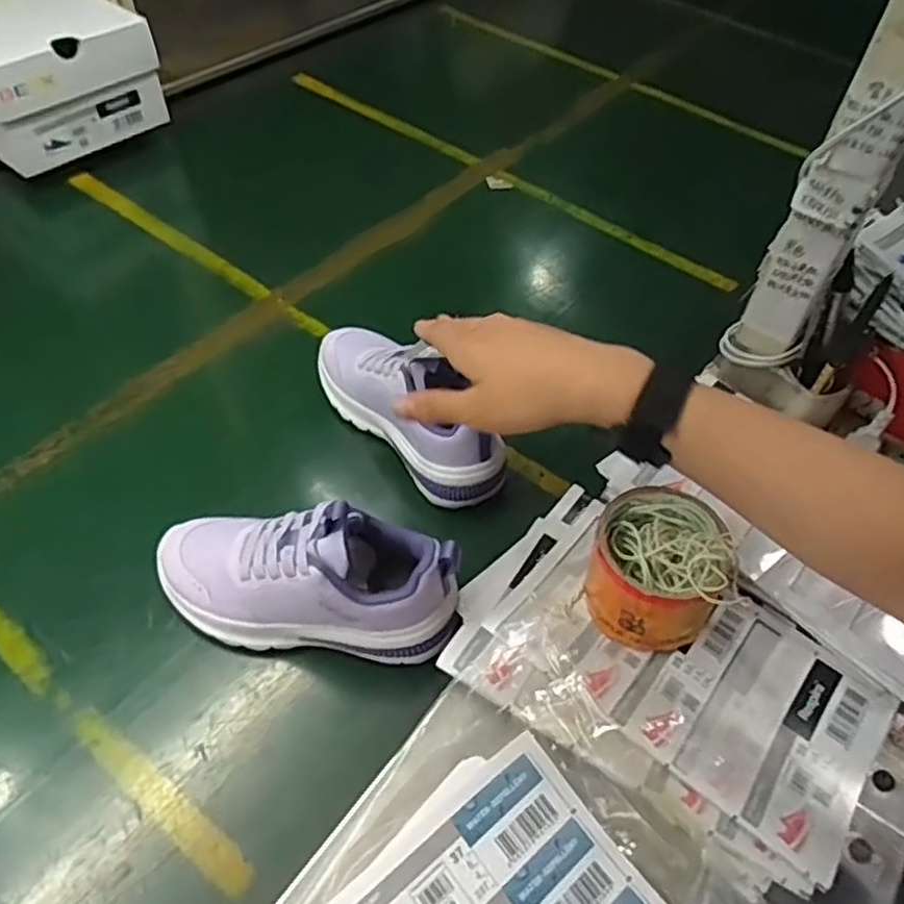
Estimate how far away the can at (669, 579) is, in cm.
45.7
